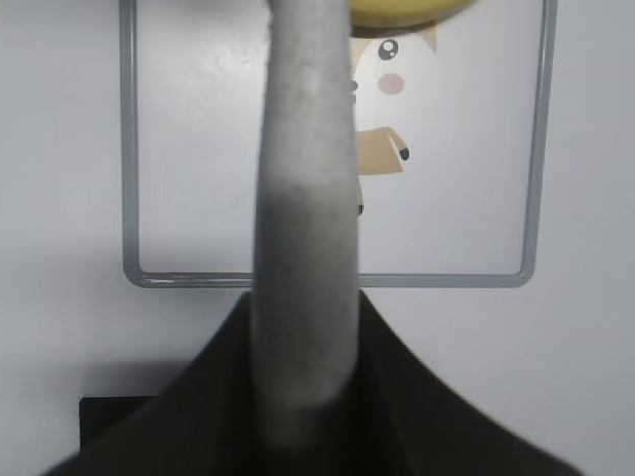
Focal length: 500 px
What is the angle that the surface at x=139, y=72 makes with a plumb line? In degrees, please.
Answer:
about 83 deg
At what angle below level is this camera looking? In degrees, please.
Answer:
about 78 deg
